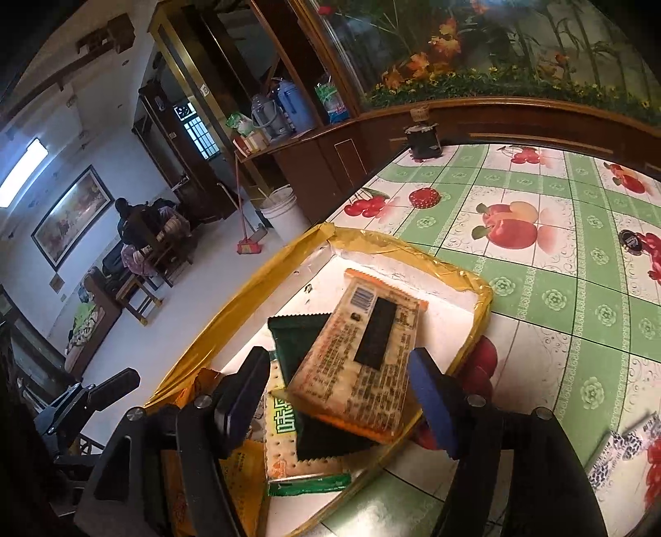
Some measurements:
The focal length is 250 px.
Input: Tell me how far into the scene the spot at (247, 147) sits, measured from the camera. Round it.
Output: 162 cm
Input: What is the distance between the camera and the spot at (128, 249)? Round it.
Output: 231 cm
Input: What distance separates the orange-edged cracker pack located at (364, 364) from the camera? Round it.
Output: 13 cm
